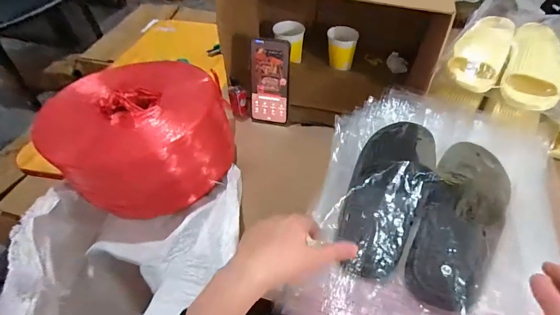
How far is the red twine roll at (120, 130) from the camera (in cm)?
58.2
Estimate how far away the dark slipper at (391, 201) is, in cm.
50.6
